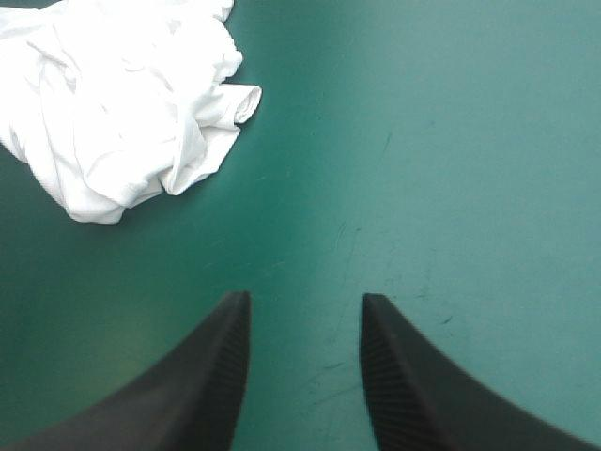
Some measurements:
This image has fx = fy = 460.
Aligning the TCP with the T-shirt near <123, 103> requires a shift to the left.
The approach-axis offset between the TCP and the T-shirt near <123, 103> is 28 cm.
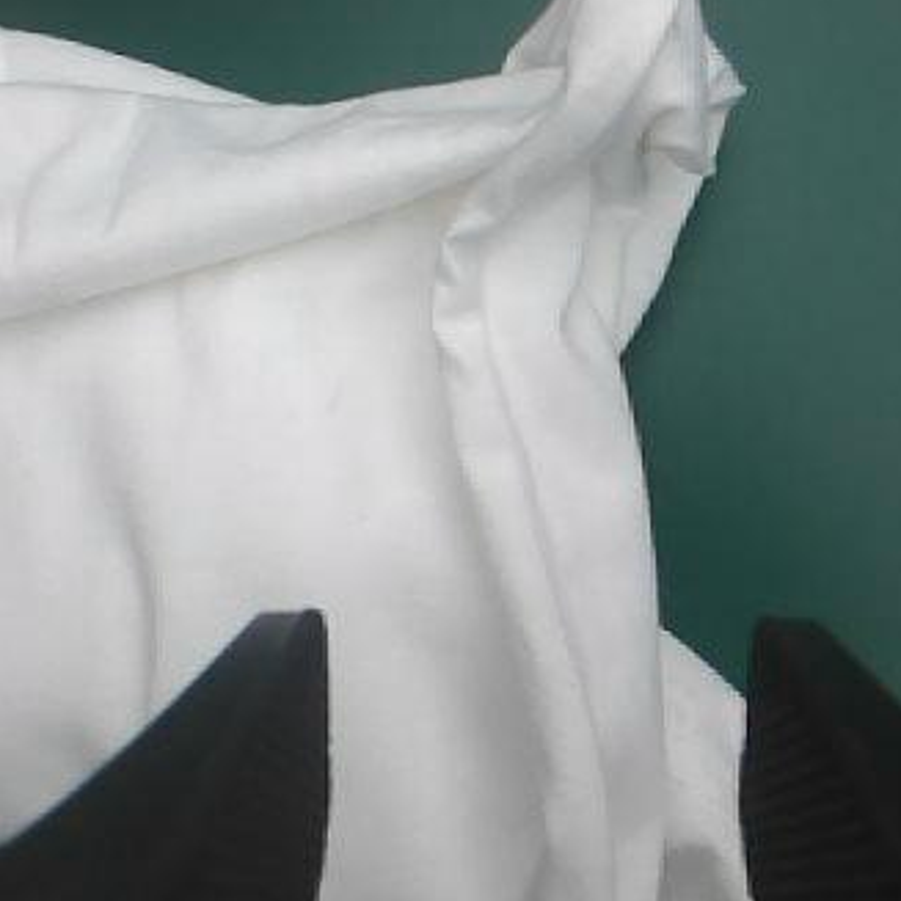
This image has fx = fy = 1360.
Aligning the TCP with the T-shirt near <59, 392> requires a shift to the left.
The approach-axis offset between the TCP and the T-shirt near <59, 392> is 12 cm.
